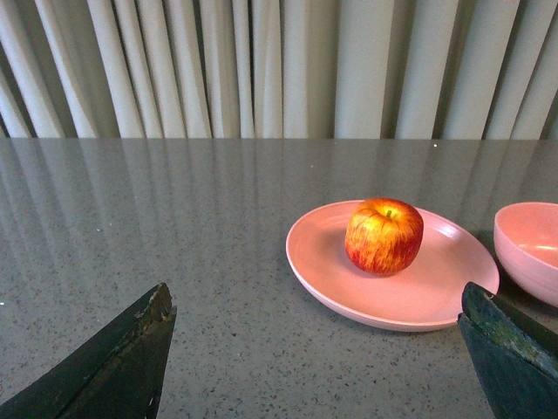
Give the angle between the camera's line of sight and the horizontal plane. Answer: Roughly 29°
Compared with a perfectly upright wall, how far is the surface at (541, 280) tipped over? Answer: Roughly 16°
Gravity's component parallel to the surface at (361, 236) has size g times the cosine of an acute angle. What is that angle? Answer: Roughly 14°
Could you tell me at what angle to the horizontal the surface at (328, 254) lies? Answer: Roughly 7°
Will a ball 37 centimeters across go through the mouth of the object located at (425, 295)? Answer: Nope
